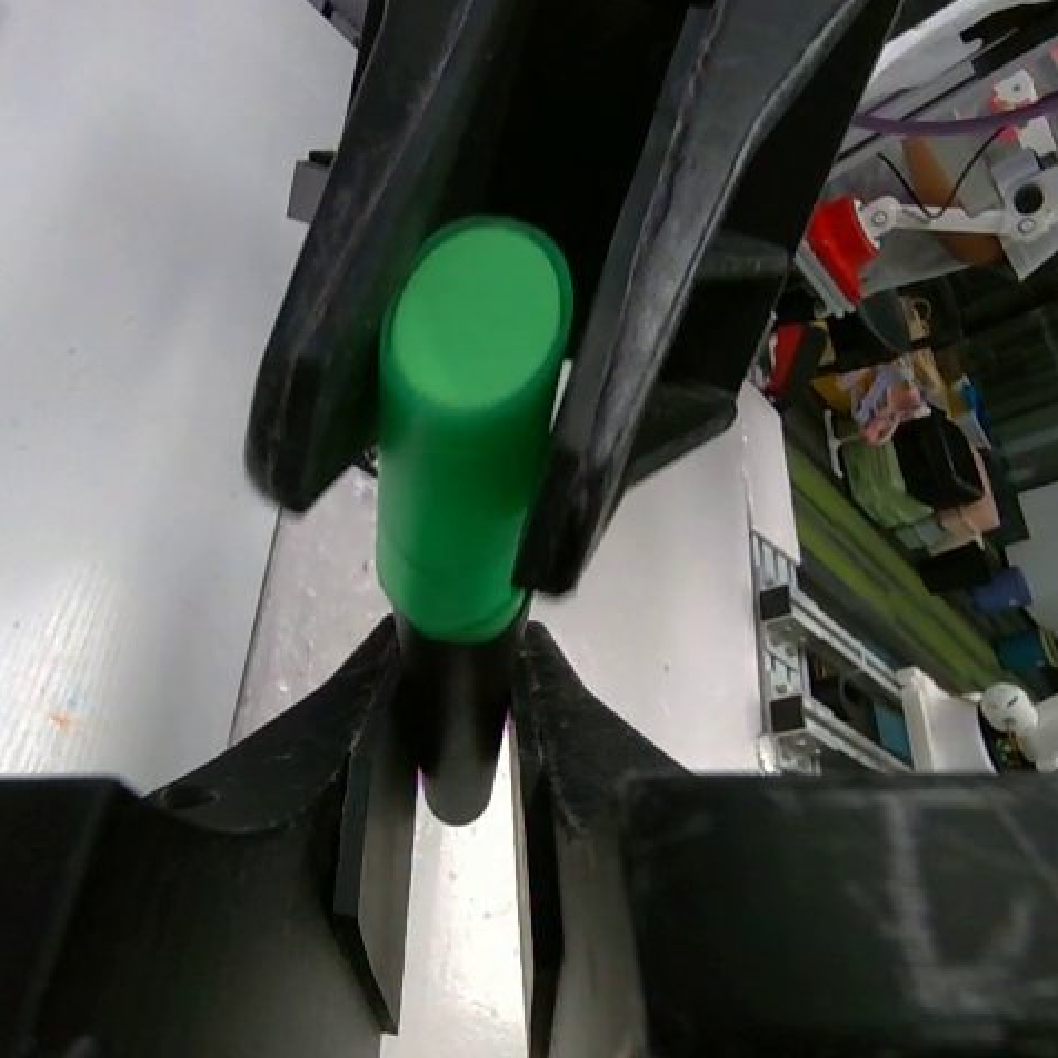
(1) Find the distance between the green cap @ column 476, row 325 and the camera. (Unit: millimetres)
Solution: 75 mm, roughly.
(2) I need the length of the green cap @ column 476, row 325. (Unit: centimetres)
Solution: I make the green cap @ column 476, row 325 about 4.3 cm.
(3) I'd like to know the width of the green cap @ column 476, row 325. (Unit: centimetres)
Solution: The green cap @ column 476, row 325: about 1.5 cm.
